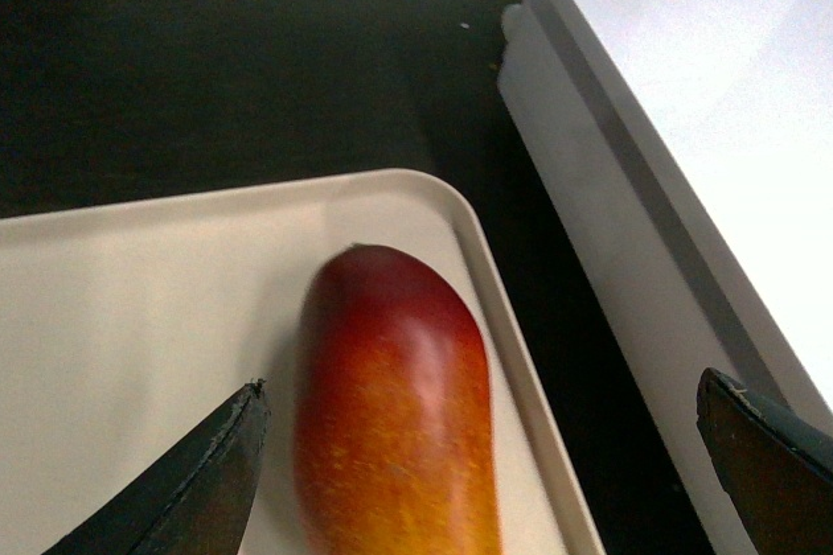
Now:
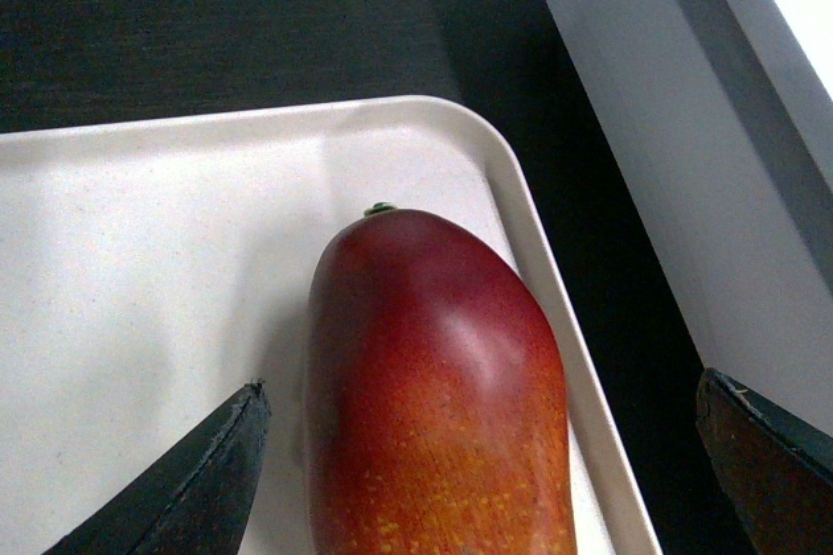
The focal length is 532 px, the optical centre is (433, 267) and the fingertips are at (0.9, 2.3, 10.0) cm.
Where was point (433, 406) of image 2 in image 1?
[376, 371]
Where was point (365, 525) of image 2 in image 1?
[323, 451]
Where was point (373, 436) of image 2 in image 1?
[332, 391]
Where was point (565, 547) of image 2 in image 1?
[474, 476]
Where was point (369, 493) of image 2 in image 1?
[327, 429]
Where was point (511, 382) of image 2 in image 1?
[437, 357]
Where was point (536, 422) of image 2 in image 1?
[454, 384]
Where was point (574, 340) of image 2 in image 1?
[514, 338]
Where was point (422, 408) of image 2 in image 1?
[367, 372]
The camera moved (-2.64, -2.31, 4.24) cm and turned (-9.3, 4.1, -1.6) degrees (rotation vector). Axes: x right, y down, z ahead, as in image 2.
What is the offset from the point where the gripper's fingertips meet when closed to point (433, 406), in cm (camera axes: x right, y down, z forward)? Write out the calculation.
Same point in image 1: (376, 371)
Lens distortion: small
With the camera's turn undone = (376, 371) rotated by (9.3, -4.1, 1.6) degrees = (337, 282)
Parallax in y = 282 − 406 = -124 px
Pixels from centre = 282 − 267 = 15 px
Depth = (focal length × move down − pixels from centre × move ahead) / parallax = (532 × (-2.31) − 15 × 4.24) / (-124) = (-1228.92 − 63.6) / (-124) = -1292.52 / (-124) = 10.4 cm
Right of the camera = (x − centre x) × depth / focal length = (433 − 433) × 10.4 / 532 = 0.0 cm
Down from the camera = (y − centre y) × depth / focal length = (406 − 267) × 10.4 / 532 = 2.7 cm
From the fingertips = (right, down, depth) − fingertips = (0.0, 2.7, 10.4) − (0.9, 2.3, 10.0) = (-0.9, 0.4, 0.4) cm
Would the fingertips close on that exact spot? yes
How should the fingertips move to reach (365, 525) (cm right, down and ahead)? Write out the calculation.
Same point in image 1: (323, 451)
Lens distortion: small
With the camera's turn undone = (323, 451) rotated by (9.3, -4.1, 1.6) degrees = (284, 357)
Parallax in y = 357 − 525 = -168 px
Pixels from centre = 357 − 267 = 90 px
Depth = (focal length × move down − pixels from centre × move ahead) / parallax = (532 × (-2.31) − 90 × 4.24) / (-168) = (-1228.92 − 381.6) / (-168) = -1610.52 / (-168) = 9.6 cm
Right of the camera = (x − centre x) × depth / focal length = (365 − 433) × 9.6 / 532 = -1.2 cm
Down from the camera = (y − centre y) × depth / focal length = (525 − 267) × 9.6 / 532 = 4.7 cm
From the fingertips = (right, down, depth) − fingertips = (-1.2, 4.7, 9.6) − (0.9, 2.3, 10.0) = (-2.1, 2.4, -0.4) cm
Would the fingertips close on that exact spot? no
